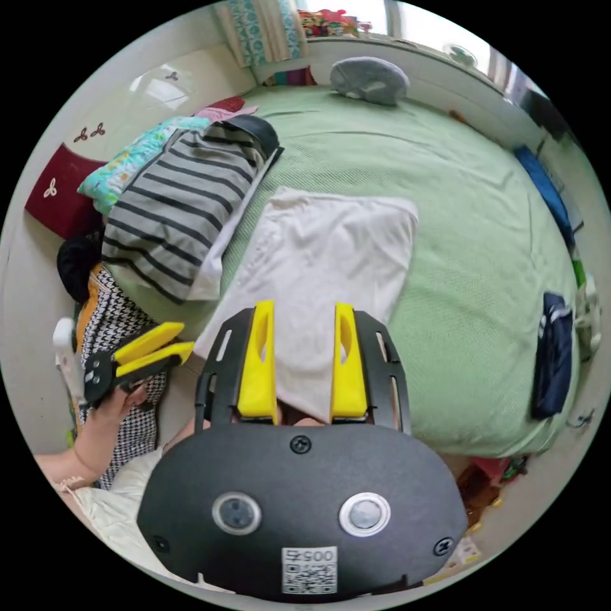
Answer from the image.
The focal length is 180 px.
Quick one: the spot at pixel (307, 174) nearer the lens than the spot at pixel (415, 426)? Write 1 for yes and 0 for no. 0
Report the point-to-point distance between the spot at pixel (419, 351) and the spot at pixel (307, 174). Give it in mm. A rough figure will do. Digits only. 458
Of the spot at pixel (335, 261) and the spot at pixel (419, 351), which is a longer way from the camera? spot at pixel (335, 261)
Distance of the spot at pixel (377, 302) from the lens in mm? A rough figure will do. Digits only. 279
What's the distance from my viewpoint to the spot at pixel (149, 293) in mm? A rough figure will do. Digits only. 388
What's the distance from my viewpoint to the spot at pixel (380, 296) in mm? A rough figure will do. Digits only. 280
How far does the spot at pixel (415, 426) sit from the spot at pixel (380, 296) in mm? A rough figure will do. Digits only. 238
